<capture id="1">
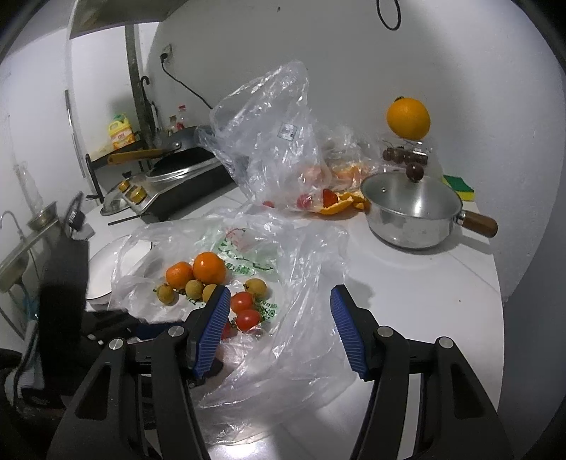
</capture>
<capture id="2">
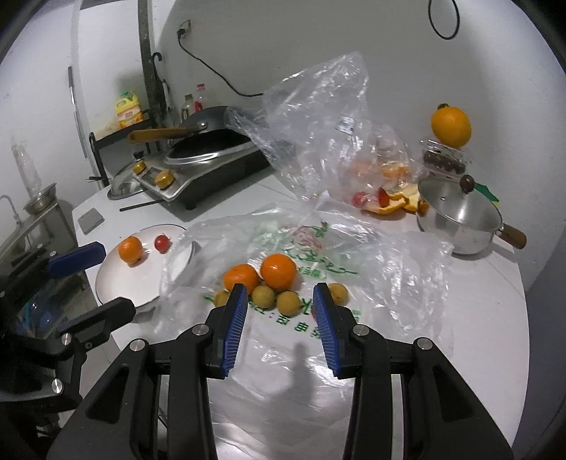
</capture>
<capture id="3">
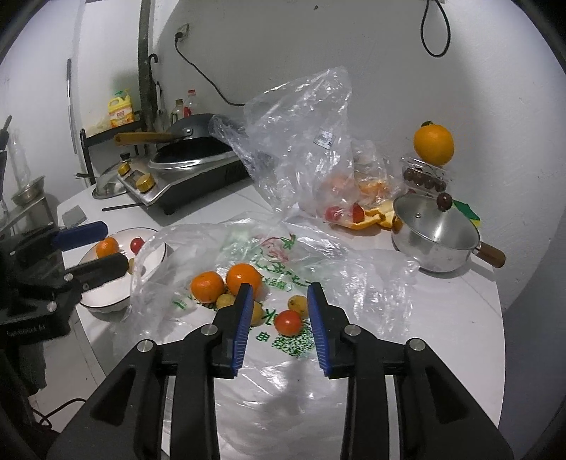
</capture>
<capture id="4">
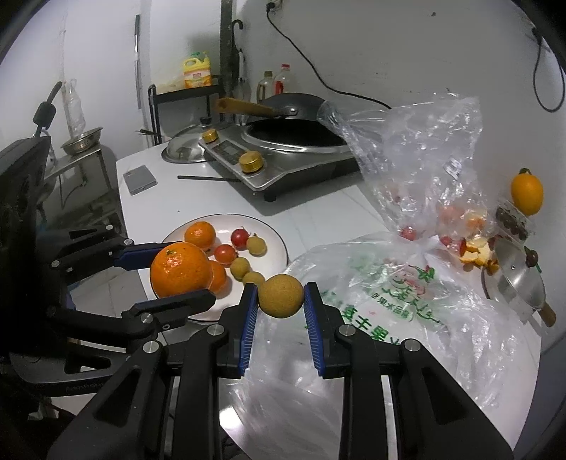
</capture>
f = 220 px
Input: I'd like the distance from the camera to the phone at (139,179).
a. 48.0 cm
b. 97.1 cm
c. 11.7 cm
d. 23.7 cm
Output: a
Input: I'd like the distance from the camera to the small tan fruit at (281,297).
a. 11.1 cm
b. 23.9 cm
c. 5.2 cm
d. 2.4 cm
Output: a
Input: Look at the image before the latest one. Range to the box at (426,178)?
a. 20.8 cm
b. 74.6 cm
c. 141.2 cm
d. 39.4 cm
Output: d
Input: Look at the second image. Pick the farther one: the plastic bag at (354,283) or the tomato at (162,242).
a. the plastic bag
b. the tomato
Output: b
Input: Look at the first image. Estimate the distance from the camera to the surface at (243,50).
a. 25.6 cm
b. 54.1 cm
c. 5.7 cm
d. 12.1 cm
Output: b
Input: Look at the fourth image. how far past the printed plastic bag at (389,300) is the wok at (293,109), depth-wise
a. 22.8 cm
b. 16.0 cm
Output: a
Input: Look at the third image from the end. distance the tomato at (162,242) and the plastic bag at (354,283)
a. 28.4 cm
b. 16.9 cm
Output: a
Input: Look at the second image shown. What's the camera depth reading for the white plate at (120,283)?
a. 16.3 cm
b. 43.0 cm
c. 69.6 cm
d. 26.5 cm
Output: d
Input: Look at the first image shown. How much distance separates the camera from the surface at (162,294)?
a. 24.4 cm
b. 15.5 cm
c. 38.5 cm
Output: a
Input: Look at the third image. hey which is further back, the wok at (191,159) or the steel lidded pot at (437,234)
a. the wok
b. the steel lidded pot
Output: a
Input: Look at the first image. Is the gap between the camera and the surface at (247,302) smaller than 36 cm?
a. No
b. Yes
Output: b
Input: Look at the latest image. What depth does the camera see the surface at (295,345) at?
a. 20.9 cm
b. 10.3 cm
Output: a
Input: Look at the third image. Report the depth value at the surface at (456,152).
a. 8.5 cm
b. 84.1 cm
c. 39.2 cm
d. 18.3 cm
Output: c
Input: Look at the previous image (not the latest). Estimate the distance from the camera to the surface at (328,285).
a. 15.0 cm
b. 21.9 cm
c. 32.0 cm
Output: b
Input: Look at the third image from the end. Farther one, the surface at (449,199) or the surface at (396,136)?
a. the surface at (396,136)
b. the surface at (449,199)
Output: a
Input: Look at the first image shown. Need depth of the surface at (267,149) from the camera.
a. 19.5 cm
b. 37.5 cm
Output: b
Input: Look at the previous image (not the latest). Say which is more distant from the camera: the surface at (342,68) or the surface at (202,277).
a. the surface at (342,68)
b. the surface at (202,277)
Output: a
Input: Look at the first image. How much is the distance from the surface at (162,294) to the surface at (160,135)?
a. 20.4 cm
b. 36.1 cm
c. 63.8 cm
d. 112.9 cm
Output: d
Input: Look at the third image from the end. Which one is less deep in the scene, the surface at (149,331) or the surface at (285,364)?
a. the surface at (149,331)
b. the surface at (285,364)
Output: b
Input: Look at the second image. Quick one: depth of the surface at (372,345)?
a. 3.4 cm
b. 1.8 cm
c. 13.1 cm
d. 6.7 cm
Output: d
